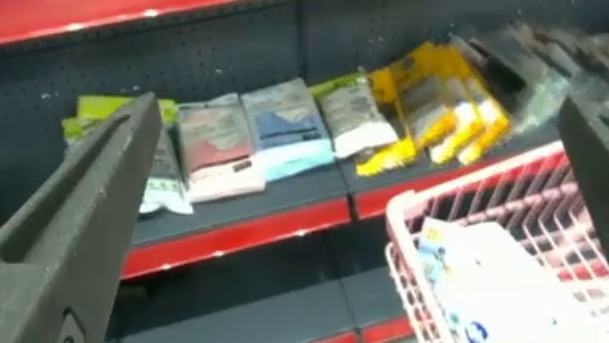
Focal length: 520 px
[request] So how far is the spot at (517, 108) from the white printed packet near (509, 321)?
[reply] About 48.1 cm.
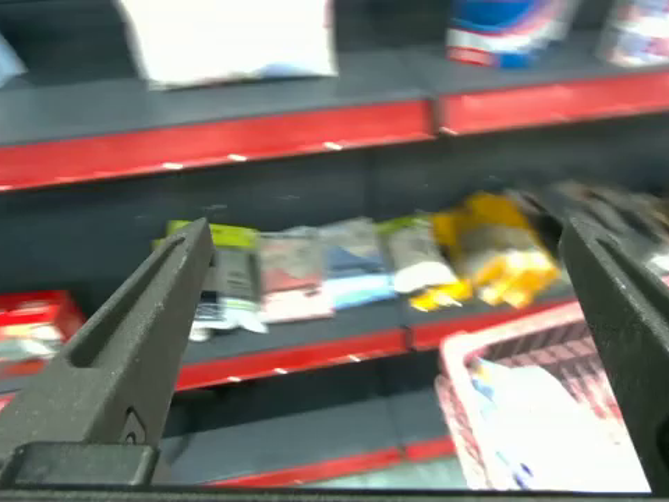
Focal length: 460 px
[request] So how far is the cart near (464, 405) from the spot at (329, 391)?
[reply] About 71.7 cm.
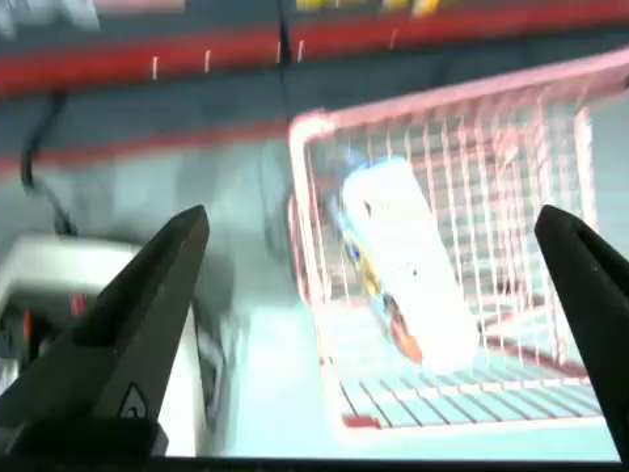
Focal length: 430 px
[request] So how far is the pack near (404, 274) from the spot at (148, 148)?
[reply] About 78.2 cm.
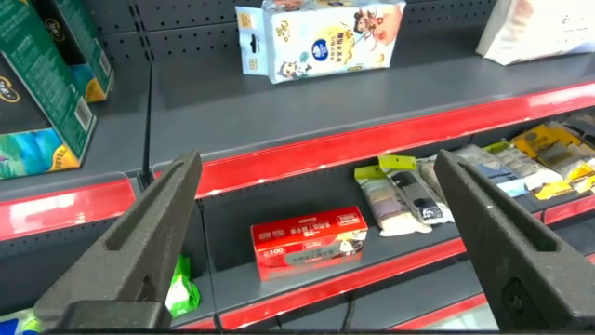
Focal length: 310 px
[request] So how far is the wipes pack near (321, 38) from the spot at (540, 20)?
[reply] About 35.1 cm.
